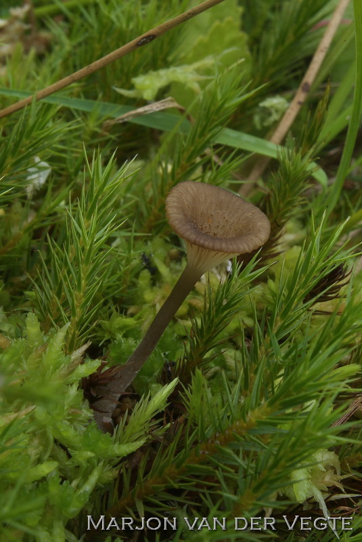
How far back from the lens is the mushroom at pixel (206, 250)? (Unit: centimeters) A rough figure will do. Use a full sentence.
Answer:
The z-distance from the camera to the mushroom at pixel (206, 250) is 13 centimeters.
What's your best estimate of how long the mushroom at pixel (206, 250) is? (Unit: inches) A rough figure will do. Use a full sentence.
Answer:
Judging from the image, the mushroom at pixel (206, 250) is about 2 inches long.
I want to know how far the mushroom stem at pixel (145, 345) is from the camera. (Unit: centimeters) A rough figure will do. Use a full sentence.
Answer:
From the viewpoint of this photo, the mushroom stem at pixel (145, 345) is 13 centimeters away.
